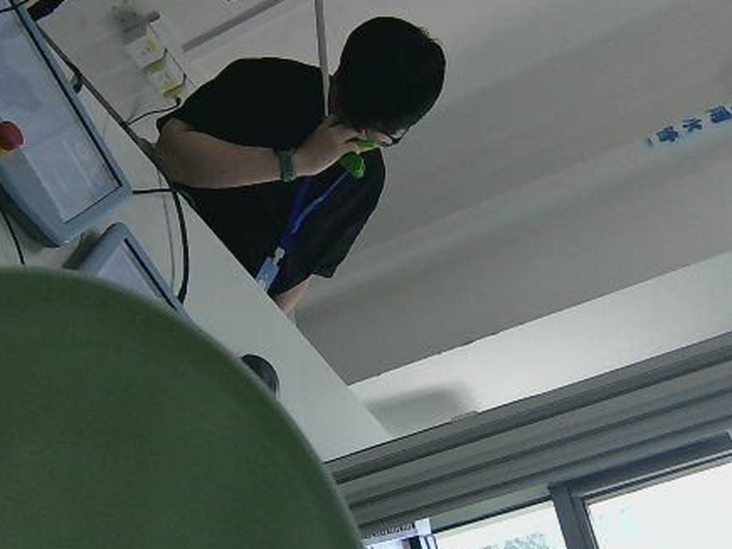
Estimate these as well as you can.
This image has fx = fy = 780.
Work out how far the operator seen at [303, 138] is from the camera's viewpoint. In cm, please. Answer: 144 centimeters
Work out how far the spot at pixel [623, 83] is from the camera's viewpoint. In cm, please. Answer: 263 centimeters
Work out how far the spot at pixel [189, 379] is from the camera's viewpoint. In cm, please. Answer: 20 centimeters
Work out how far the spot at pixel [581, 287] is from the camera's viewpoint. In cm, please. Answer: 243 centimeters
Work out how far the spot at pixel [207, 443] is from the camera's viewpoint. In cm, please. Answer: 19 centimeters
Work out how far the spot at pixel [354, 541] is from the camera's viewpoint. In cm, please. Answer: 18 centimeters
